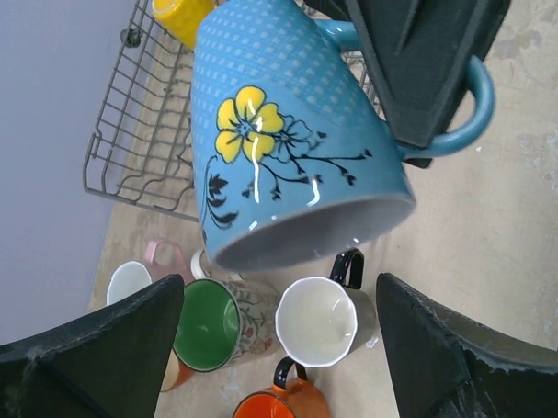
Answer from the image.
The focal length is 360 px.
1. Would shifting the green-lined white cup @ (207, 323) a little to the right in the picture bring it closer to the black cup @ (317, 321) there?
yes
2. Suppose a person claims the blue cup @ (285, 138) is closer to the lens than the black cup @ (317, 321). Is that person right or wrong?
right
3. If something moved straight from the lens to each object at the same pace, which trip, to the blue cup @ (285, 138) or the green-lined white cup @ (207, 323), would be slower?
the green-lined white cup
4. If the green-lined white cup @ (207, 323) is tapped gently on its right side as the camera sees it, so it shifts a bit, are the black cup @ (317, 321) and the green-lined white cup @ (207, 323) closer together or further apart afterwards?
further apart
